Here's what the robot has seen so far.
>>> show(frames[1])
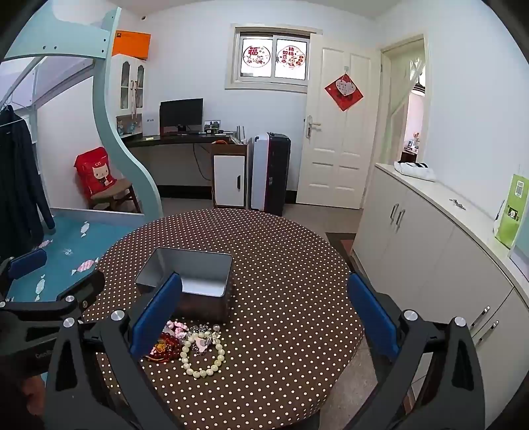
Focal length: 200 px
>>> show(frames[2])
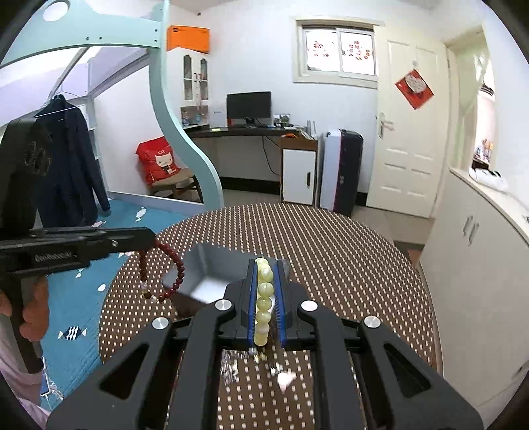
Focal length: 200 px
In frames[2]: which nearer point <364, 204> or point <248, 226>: Point <248, 226>.
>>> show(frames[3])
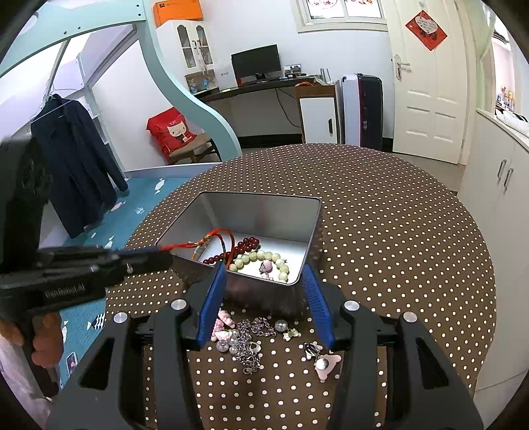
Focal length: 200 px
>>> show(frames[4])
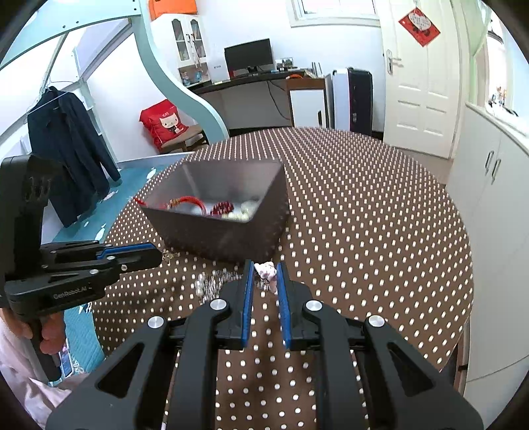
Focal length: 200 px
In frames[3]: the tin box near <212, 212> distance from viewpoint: 25.3 centimeters.
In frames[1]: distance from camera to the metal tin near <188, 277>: 35.4 centimeters.
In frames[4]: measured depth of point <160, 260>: 16.5 centimeters.
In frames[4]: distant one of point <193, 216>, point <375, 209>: Point <375, 209>.
